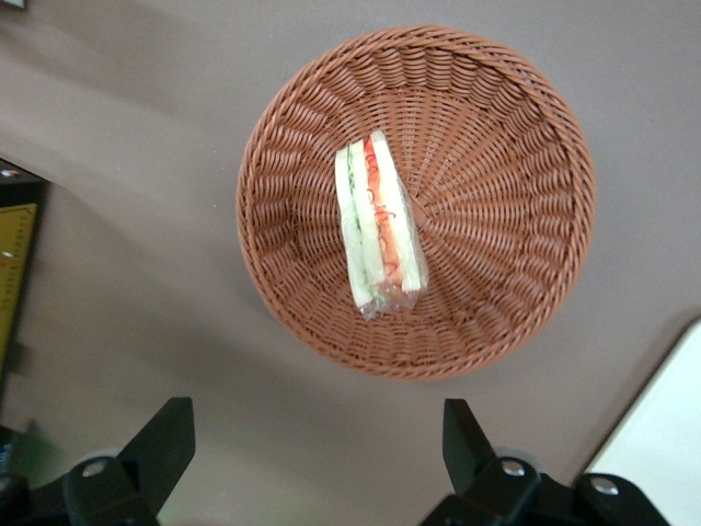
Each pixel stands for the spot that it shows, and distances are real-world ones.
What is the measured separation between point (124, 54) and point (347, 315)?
0.324m

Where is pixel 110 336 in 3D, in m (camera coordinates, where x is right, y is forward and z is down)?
(-0.277, 0.481, 0.078)

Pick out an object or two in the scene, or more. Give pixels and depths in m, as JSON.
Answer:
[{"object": "sandwich", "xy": [379, 224], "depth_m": 0.314}, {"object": "basket", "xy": [494, 144], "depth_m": 0.365}]

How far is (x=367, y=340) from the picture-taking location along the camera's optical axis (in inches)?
16.07

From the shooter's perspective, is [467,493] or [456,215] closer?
[467,493]

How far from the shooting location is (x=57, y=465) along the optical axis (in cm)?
54.1

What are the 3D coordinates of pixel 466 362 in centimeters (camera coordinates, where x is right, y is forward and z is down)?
(10.0, 37.8, 8.3)

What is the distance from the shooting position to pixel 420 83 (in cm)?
35.9

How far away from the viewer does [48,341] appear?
0.492m

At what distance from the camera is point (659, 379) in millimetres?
413

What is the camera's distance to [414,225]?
350 millimetres

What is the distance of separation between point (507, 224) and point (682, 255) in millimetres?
166

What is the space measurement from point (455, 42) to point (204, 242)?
296 mm

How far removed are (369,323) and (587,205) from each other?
8.50 inches

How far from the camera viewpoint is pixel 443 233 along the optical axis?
387 millimetres

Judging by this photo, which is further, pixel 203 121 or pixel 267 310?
pixel 267 310

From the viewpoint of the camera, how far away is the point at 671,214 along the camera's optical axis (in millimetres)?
377
